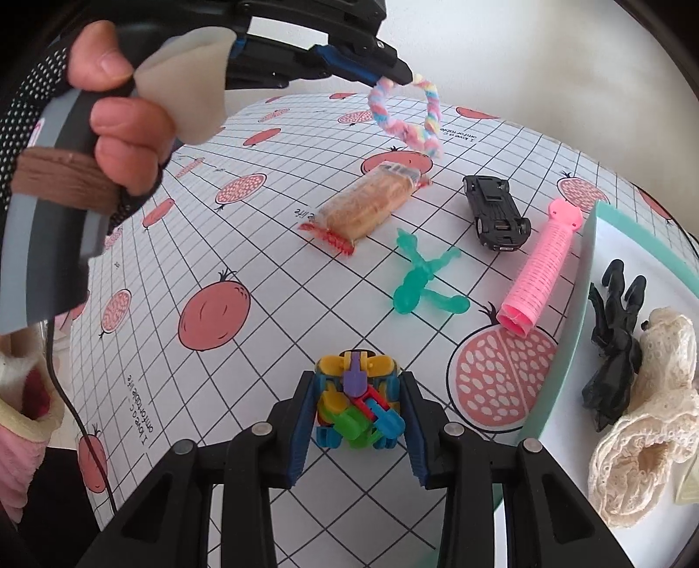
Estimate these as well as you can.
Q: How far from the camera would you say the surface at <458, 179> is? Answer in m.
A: 0.205 meters
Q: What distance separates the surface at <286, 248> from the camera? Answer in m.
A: 0.198 meters
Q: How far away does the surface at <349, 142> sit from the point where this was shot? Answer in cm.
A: 27.9 centimeters
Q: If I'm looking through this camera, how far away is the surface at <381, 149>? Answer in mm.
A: 256 millimeters
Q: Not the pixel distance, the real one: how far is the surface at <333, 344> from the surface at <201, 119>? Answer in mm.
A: 127 millimeters
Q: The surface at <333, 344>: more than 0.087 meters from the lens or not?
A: yes
